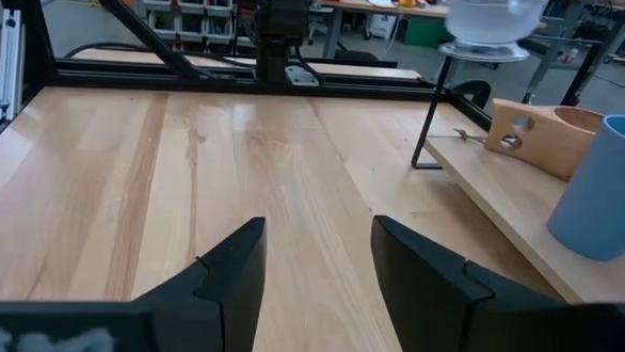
### To line up the gripper with the blue cup, which way, right or left, should the gripper be moved in the camera's view?
Right.

### Which edge of the photo, right or left, is the wooden board at pixel [512, 190] nearer to?
Right.

### Imagine arms parked at each side of the frame. Which arm, right or left, would need to stretch less to reach the blue cup?
Right.

